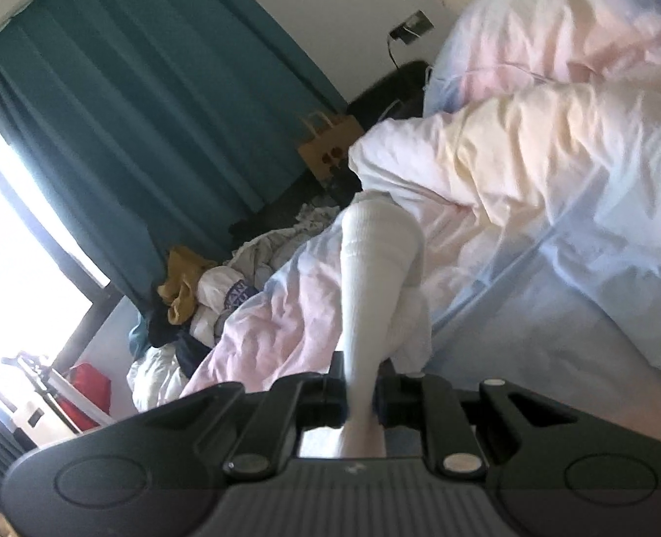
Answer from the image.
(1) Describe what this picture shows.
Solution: A black gripper holds a white sock-like piece of fabric over a bed with rumpled pastel bedding, with a pile of clothes, a paper bag and a teal curtain by a bright window behind it.
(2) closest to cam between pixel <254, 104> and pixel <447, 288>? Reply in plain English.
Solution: Looks like pixel <447, 288>.
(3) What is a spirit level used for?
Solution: It is used to check whether a surface is perfectly horizontal or vertical.
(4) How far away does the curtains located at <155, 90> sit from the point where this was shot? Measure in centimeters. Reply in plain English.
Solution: 138.8 centimeters from the camera.
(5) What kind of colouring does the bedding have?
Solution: It has soft pastel patches of pink, pale yellow and blue that blend into each other.
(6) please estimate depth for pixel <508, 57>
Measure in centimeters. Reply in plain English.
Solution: Somewhere near 45.2 centimeters.
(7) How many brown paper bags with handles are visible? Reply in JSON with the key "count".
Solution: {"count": 1}
